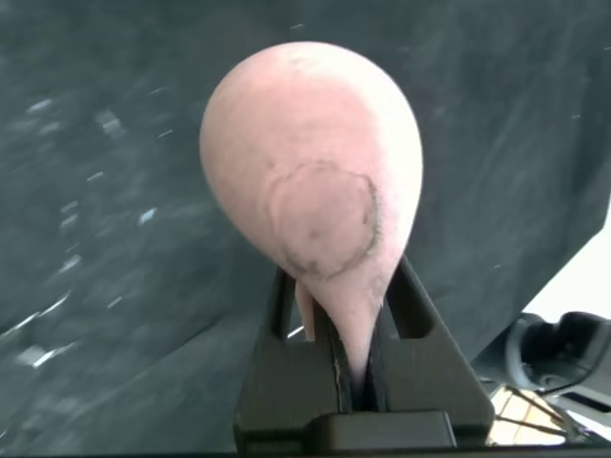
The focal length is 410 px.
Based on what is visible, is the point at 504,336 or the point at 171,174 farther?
the point at 504,336

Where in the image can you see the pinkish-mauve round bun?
(313, 166)

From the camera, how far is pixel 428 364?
7.7 centimetres

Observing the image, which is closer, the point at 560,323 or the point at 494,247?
the point at 494,247

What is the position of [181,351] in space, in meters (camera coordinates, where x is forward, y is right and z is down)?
(0.206, -0.063, 0.062)

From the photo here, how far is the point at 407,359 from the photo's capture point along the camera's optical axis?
78 millimetres

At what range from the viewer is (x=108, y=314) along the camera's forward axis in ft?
0.583

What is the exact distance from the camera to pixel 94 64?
14.6 centimetres

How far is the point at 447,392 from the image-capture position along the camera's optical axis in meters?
0.073

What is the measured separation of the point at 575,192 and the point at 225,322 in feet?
1.362

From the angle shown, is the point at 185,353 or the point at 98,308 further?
the point at 185,353

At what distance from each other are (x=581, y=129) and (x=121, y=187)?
431 mm

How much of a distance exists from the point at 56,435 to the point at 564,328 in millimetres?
433

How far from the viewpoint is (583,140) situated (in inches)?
16.44

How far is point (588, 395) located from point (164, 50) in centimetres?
43.0

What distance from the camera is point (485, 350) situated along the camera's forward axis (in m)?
0.441

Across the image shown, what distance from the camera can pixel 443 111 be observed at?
10.79 inches

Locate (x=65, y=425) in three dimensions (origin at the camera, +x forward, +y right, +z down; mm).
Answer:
(180, -107, 88)
